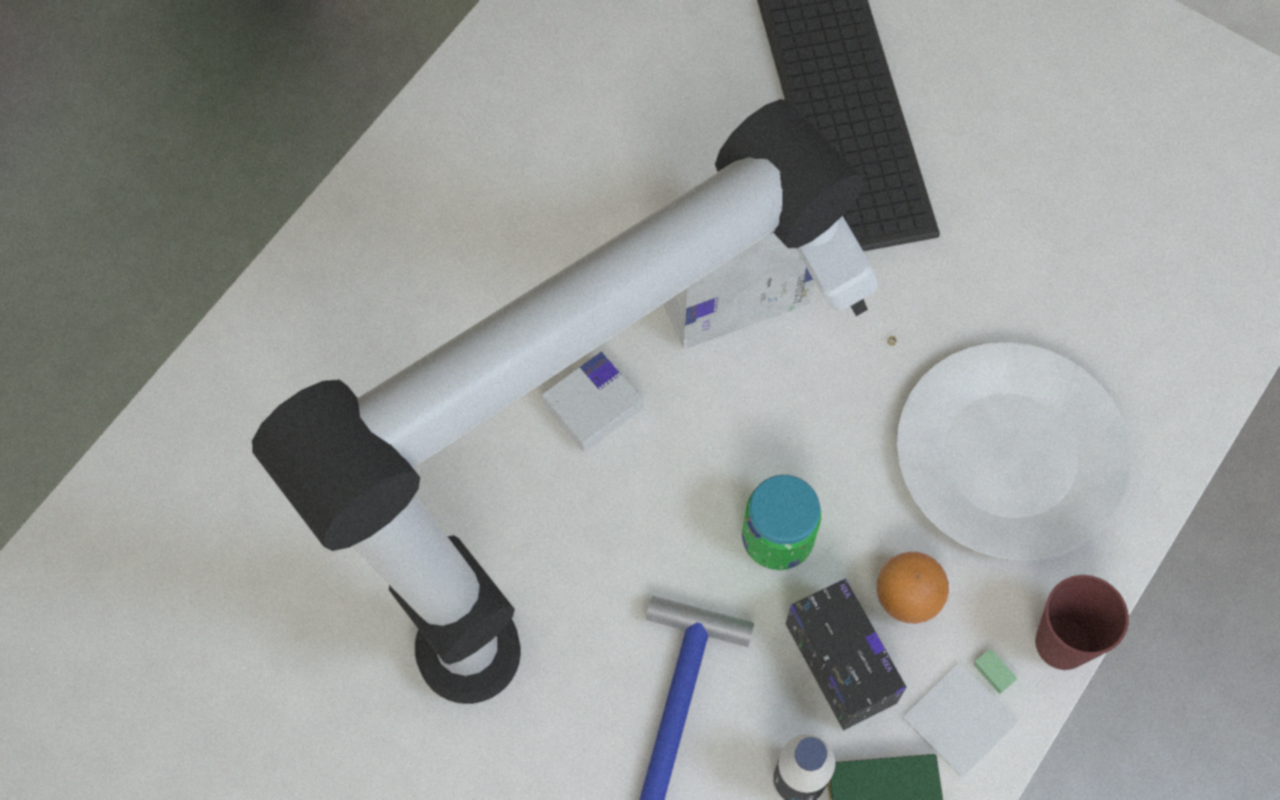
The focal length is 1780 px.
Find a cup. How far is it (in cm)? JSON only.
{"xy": [1081, 622], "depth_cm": 185.2}
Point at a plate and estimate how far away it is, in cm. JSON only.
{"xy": [1014, 451], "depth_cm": 193.3}
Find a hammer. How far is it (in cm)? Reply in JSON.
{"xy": [684, 679], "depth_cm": 181.2}
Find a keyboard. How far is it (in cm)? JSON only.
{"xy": [853, 111], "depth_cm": 208.5}
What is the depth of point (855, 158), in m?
2.06
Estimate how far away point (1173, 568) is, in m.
2.65
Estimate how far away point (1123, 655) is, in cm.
260.2
